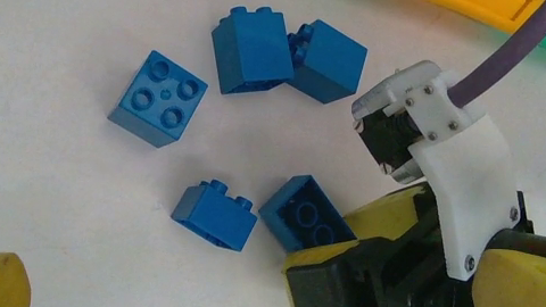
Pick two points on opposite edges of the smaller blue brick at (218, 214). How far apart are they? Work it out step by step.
Physical size: about 3.9 cm
Endpoints: (184, 193), (249, 233)
Size in the image = sqrt((249 - 184)^2 + (233 - 193)^2) = 76 px
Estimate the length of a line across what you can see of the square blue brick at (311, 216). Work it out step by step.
Physical size: about 3.5 cm
Endpoints: (279, 241), (330, 203)
Size in the image = sqrt((330 - 279)^2 + (241 - 203)^2) = 64 px
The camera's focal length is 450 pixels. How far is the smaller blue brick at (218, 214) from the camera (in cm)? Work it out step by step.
Distance from the camera = focal length * physical size / size in the image = 450 * 3.9 / 76 = 23.1 cm
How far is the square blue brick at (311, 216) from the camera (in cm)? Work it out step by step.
Distance from the camera = focal length * physical size / size in the image = 450 * 3.5 / 64 = 24.6 cm
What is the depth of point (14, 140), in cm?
21.1
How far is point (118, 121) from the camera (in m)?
0.22
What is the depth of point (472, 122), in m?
0.17
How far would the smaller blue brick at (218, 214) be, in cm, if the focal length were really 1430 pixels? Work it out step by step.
Distance from the camera = focal length * physical size / size in the image = 1430 * 3.9 / 76 = 73.4 cm
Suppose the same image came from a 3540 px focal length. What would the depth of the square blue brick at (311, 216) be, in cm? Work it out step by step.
Distance from the camera = focal length * physical size / size in the image = 3540 * 3.5 / 64 = 193.6 cm
